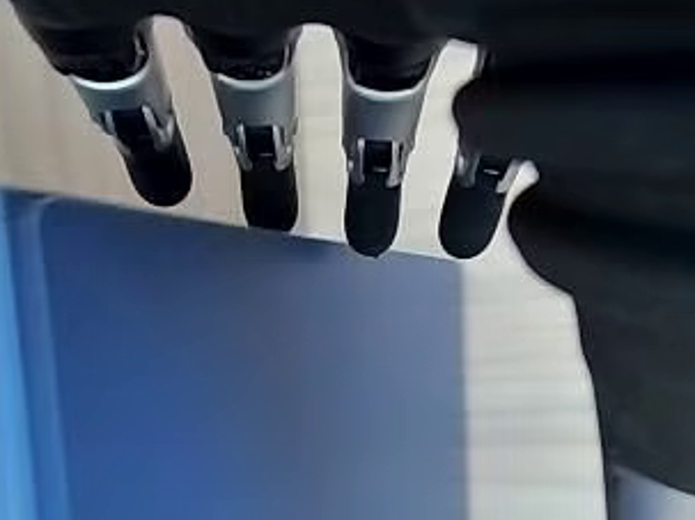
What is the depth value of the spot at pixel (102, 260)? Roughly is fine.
10 centimeters.

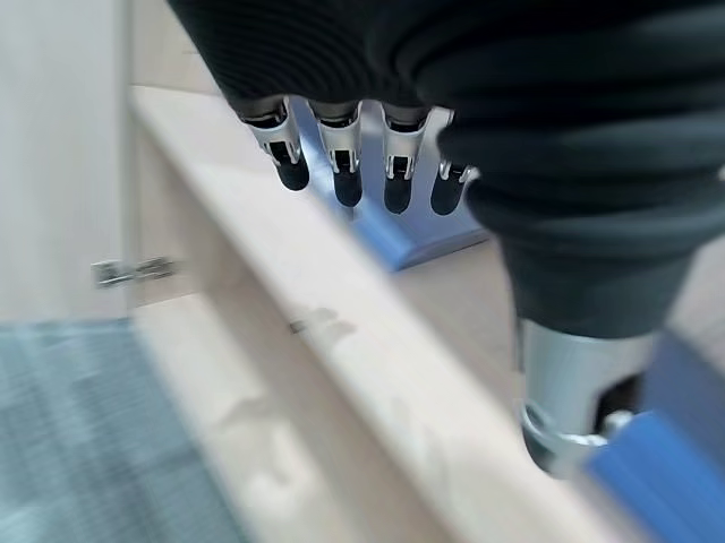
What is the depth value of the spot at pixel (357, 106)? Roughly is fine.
13 centimeters.

